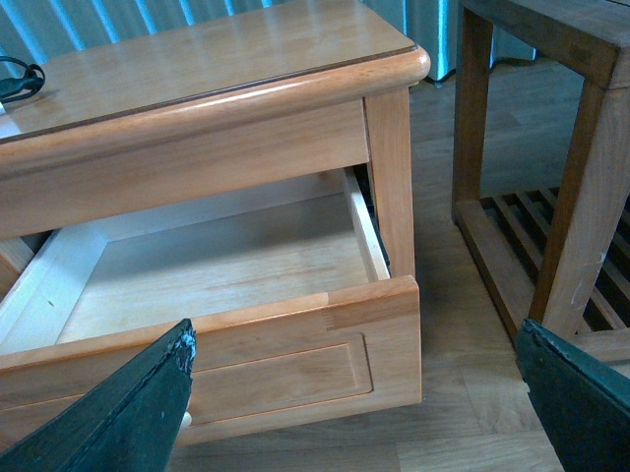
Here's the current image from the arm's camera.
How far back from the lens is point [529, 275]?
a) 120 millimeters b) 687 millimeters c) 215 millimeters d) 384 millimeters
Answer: b
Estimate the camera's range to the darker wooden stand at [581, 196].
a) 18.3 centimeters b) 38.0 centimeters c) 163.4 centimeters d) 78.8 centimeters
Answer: b
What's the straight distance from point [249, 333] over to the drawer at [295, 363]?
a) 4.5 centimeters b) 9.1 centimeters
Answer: a
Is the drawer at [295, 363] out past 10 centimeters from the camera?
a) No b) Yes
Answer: b
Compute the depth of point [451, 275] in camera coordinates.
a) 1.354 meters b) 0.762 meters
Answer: b
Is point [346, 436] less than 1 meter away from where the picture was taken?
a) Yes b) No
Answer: a
